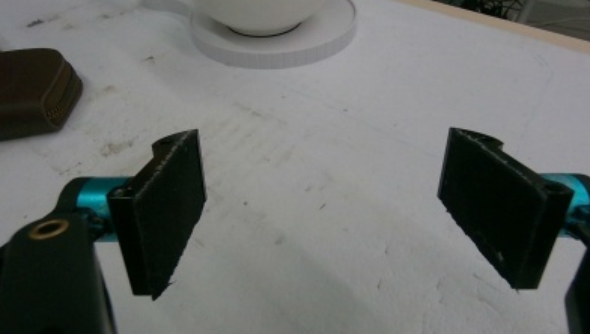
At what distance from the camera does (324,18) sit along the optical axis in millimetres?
313

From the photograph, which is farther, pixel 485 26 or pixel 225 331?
pixel 485 26

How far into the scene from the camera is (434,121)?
0.764ft

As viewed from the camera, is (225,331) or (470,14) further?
(470,14)

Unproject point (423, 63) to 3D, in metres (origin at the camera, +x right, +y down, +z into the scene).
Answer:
(0.112, -0.090, 0.283)

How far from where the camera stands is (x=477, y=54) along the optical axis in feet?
0.952

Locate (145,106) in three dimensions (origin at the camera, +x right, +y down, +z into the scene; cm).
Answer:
(-11.5, -4.7, 25.1)

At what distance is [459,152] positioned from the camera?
0.100 meters

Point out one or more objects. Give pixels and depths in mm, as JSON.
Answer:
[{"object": "pouch", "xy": [18, 92], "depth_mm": 221}]

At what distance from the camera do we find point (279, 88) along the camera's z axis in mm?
263

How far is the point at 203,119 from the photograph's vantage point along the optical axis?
0.784ft

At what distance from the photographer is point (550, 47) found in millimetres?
296

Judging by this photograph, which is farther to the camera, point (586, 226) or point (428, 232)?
point (428, 232)

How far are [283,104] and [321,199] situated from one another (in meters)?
0.092

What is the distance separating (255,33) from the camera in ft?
0.943

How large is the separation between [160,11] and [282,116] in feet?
0.768

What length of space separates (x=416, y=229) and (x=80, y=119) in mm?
244

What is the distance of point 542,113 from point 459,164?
0.630 feet
